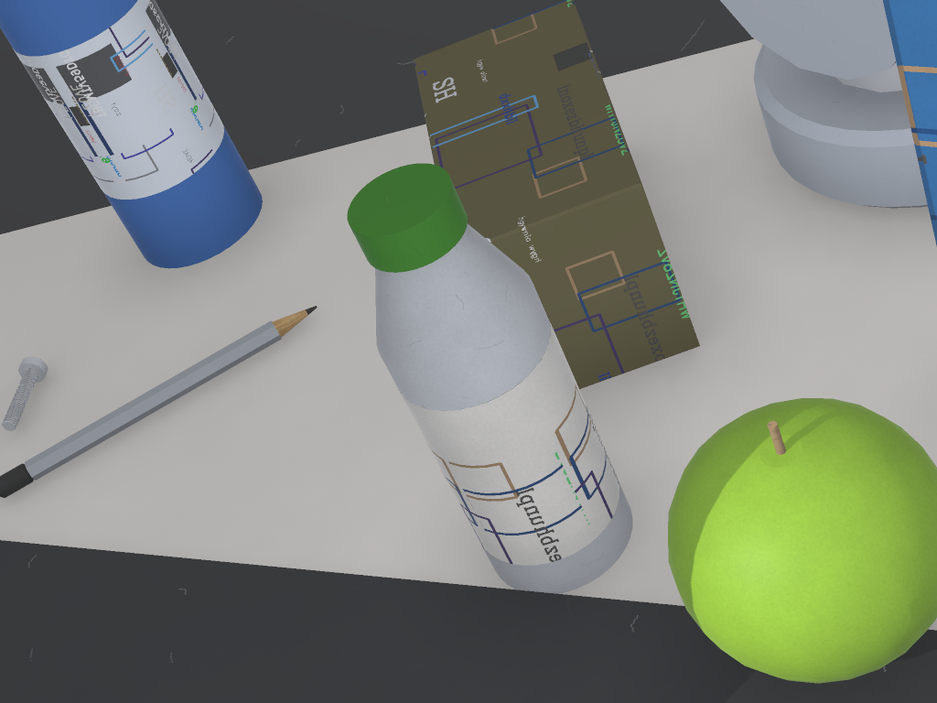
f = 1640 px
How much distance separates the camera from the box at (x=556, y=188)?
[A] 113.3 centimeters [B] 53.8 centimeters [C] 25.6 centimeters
[B]
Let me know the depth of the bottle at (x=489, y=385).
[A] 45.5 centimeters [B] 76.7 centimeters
[A]
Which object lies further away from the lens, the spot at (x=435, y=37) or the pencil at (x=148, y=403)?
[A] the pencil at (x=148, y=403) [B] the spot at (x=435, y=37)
[B]
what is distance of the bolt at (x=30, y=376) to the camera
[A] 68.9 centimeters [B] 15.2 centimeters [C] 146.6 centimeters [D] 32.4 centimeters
[A]
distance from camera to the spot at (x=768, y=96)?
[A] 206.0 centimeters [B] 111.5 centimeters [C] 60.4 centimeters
[C]
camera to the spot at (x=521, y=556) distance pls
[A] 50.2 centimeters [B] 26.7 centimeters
[A]
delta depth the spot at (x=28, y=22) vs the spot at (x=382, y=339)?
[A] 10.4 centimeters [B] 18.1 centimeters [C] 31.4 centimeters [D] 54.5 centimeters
[B]
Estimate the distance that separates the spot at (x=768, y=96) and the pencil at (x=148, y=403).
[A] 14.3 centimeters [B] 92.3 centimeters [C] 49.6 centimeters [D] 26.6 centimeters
[D]
